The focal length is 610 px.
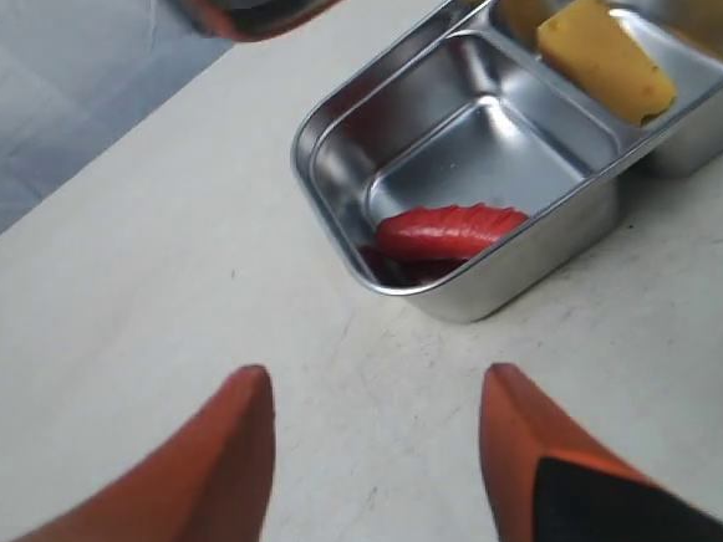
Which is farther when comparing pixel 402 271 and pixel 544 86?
pixel 402 271

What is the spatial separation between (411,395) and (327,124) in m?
0.16

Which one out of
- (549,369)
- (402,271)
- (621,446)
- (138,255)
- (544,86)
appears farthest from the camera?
(138,255)

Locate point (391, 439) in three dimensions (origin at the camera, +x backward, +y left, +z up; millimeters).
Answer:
(-299, -14, -81)

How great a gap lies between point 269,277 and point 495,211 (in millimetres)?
156

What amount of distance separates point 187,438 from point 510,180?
287 mm

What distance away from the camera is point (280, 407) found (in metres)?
0.34

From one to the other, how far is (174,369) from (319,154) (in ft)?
0.53

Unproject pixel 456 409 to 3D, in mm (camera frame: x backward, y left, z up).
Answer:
(-292, -45, -65)

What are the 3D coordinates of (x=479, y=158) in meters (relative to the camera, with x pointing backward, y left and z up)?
(-0.360, -0.070, 0.067)

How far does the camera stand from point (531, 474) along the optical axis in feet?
0.29

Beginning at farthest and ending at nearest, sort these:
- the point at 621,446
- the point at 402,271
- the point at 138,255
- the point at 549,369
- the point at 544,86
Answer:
1. the point at 138,255
2. the point at 402,271
3. the point at 544,86
4. the point at 549,369
5. the point at 621,446

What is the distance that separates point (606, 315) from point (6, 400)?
40.6 centimetres

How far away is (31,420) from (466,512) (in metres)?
0.31

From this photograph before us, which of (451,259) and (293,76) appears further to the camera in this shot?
(293,76)

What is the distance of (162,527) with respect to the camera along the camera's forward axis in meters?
0.07

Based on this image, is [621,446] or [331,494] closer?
[621,446]

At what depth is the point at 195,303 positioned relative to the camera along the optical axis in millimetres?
409

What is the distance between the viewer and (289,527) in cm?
30.1

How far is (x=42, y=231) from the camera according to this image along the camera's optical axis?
1.790ft

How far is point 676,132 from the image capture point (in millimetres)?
256

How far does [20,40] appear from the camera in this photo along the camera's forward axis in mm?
545

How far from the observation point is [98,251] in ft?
1.61
